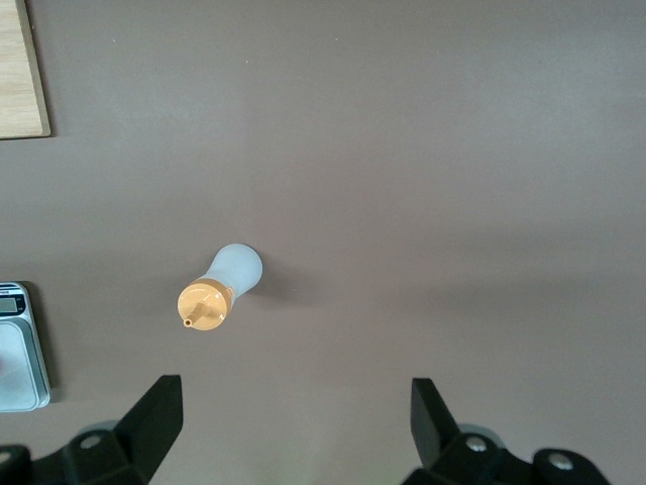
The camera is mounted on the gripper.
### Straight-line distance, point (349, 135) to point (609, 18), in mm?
About 352 mm apart.

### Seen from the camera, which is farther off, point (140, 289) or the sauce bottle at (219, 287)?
Looks like point (140, 289).

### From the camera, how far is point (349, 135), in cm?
Around 52.3 cm.

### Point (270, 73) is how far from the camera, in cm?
I'd say 50.8 cm.

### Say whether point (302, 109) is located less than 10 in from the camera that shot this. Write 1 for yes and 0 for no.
0

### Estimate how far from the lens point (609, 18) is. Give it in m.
Estimated at 0.485 m.

